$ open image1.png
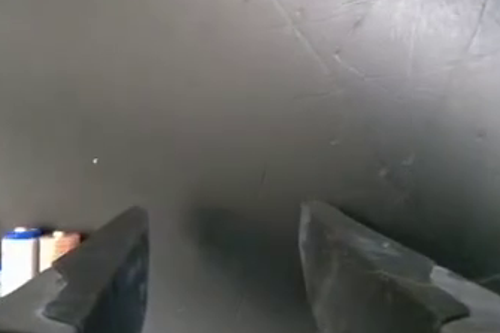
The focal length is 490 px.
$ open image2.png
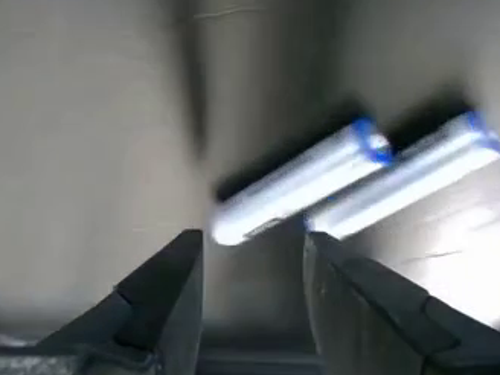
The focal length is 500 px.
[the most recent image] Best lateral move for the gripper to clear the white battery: left.
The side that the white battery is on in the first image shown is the left.
